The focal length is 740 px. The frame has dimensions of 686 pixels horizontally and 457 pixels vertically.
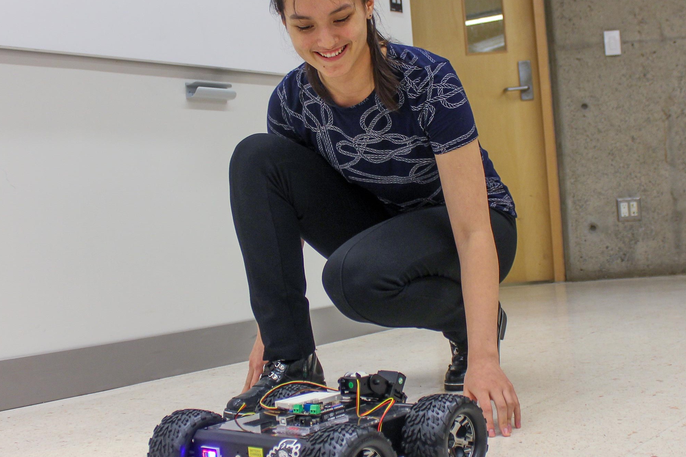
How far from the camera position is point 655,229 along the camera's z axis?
12.4ft

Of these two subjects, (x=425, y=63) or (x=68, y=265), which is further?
(x=68, y=265)

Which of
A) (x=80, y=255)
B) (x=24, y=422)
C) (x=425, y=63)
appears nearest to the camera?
(x=425, y=63)

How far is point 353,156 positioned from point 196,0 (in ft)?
3.30

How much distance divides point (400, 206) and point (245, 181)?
35 centimetres

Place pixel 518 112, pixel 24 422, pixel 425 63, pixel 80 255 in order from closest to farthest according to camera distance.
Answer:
pixel 425 63, pixel 24 422, pixel 80 255, pixel 518 112

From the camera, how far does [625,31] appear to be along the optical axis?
12.5 ft

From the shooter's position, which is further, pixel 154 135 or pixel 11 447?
pixel 154 135

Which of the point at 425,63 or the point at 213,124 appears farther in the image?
the point at 213,124

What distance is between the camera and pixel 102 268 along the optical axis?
1976mm

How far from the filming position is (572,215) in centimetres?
385

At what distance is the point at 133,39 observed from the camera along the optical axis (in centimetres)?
203

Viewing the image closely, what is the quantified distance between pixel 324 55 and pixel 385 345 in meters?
1.24

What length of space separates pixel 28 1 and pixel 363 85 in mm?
988

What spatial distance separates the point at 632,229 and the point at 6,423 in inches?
124

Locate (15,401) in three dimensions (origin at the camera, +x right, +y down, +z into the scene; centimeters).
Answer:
(-78, 41, 180)

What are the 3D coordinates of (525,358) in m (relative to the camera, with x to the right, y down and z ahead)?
(0.46, 0.33, 1.83)

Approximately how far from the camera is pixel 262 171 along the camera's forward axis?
1426 mm

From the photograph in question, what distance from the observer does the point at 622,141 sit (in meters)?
3.80

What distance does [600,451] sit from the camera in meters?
1.04

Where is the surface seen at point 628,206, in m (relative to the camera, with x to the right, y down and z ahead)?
(1.50, -0.11, 3.80)

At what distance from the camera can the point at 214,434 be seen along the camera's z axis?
891 mm

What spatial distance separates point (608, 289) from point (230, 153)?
1952 mm
